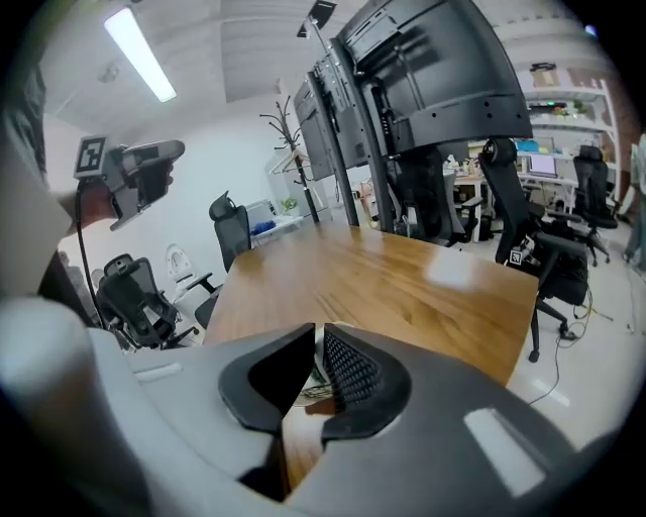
What distance is there between the cup at (x=318, y=354) and pixel (x=251, y=250) (mm)? Digits only. 775
How far away from the viewer does pixel (x=246, y=261) sit (mm)? Digits only. 626
Relative to the camera, is pixel (x=221, y=137) farther off than the cup at (x=318, y=354)? yes
Checking: how far is pixel (x=223, y=316) from my camera right now (mm)? Digits only. 292
Along the viewing direction, how far away is pixel (x=251, y=250) (mm)? Digits only. 771
